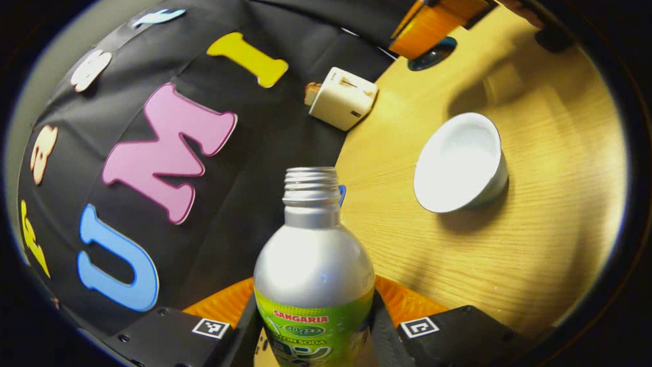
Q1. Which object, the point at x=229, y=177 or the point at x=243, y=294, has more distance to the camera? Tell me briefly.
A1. It would be the point at x=229, y=177.

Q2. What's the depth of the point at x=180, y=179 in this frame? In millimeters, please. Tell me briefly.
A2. Its depth is about 413mm.

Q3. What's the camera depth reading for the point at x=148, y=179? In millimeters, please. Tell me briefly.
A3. The point at x=148, y=179 sits about 370mm away.

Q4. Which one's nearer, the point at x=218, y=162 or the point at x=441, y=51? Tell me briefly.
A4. Looks like the point at x=441, y=51.

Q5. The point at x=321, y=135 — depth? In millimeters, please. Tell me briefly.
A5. 620mm from the camera.

